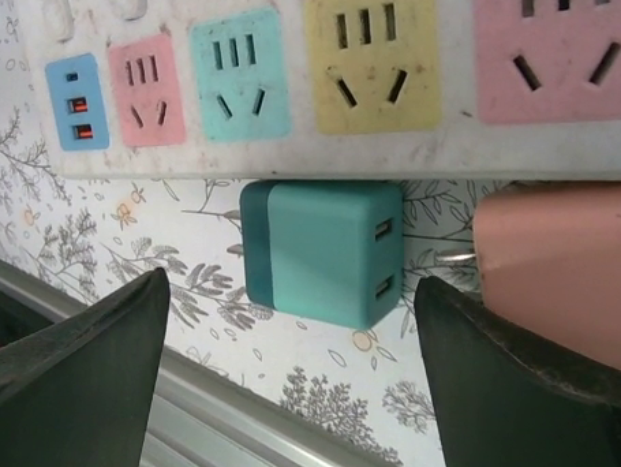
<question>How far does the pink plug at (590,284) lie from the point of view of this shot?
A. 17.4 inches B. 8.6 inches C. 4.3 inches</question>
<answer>C</answer>
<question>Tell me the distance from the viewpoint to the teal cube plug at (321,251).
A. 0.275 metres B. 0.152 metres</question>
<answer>B</answer>
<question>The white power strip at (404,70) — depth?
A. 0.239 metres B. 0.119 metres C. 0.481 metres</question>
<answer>B</answer>
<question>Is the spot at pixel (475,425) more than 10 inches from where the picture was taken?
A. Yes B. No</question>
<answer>B</answer>
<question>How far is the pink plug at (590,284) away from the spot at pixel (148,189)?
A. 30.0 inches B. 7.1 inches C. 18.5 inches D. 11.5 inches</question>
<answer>B</answer>
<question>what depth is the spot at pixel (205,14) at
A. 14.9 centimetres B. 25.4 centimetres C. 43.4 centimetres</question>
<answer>A</answer>
